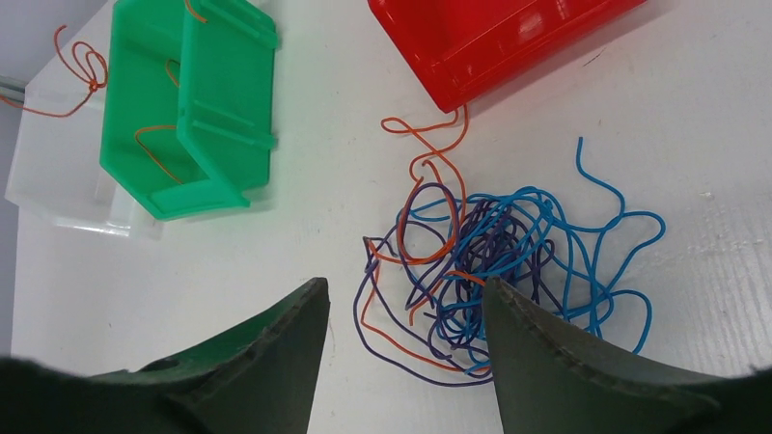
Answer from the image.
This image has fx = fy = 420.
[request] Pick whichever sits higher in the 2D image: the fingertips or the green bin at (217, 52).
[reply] the green bin at (217, 52)
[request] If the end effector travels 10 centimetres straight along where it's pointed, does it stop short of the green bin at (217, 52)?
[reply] yes
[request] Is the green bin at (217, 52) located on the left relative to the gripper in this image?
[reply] yes
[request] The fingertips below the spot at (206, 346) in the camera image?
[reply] no
